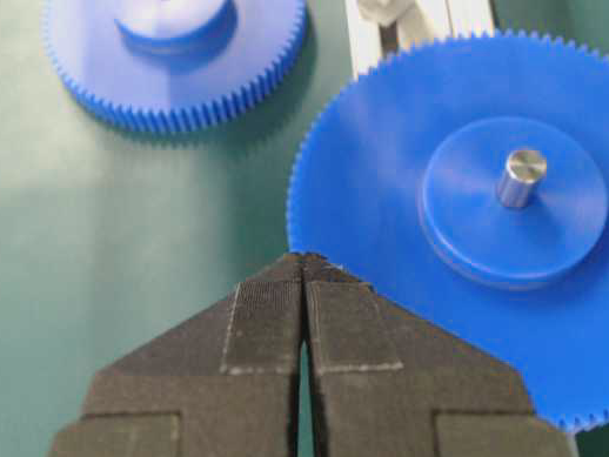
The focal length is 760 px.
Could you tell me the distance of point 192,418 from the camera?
0.271 ft

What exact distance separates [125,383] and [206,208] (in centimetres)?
23.3

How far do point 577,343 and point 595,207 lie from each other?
1.72 inches

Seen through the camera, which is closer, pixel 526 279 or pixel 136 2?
pixel 526 279

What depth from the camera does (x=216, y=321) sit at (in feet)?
0.367

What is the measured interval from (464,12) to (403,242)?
136mm

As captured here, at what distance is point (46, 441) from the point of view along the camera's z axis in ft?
0.921

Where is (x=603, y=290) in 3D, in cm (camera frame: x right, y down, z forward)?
(9.4, 2.0, 24.0)

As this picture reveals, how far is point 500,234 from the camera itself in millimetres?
240

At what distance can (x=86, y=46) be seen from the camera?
341 millimetres

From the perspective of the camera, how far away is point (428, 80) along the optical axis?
10.87 inches

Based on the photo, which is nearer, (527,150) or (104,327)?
(527,150)

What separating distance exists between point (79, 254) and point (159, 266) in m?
0.034

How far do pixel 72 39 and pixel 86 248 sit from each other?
9.9 cm

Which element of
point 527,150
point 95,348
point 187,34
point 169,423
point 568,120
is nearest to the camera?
point 169,423

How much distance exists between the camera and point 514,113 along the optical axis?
26.9cm

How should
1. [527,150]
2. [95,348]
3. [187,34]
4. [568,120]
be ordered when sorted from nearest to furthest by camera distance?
[527,150] → [568,120] → [95,348] → [187,34]

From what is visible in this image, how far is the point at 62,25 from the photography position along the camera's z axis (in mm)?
351

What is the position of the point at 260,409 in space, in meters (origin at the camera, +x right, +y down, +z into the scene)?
(-0.005, 0.021, 0.088)

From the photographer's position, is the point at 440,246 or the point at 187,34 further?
the point at 187,34

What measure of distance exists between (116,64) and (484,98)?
6.29 inches

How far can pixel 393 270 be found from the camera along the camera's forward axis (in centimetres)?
24.7

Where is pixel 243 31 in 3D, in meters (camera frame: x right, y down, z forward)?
(-0.026, -0.086, 0.337)
